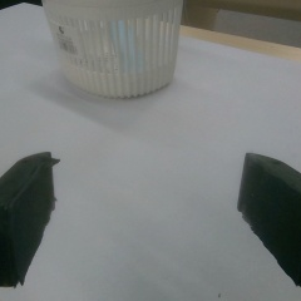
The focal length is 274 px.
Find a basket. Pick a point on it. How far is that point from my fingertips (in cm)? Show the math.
Where the fingertips would meet: at (143, 166), depth ≈ 11.2 cm
Basket: at (117, 47), depth ≈ 26.0 cm
Forward = object depth − fingertip depth = 26.0 − 11.2 = 14.8 cm
Right of the fingertips ≈ -1.4 cm
Down from the fingertips ≈ -10.5 cm
Distance = √(forward² + right² + down²) = √(14.8² + (-1.4)² + (-10.5)²) = 18.2 cm
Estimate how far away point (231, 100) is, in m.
0.288
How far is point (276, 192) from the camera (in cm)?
7.9
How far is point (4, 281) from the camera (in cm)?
6.7
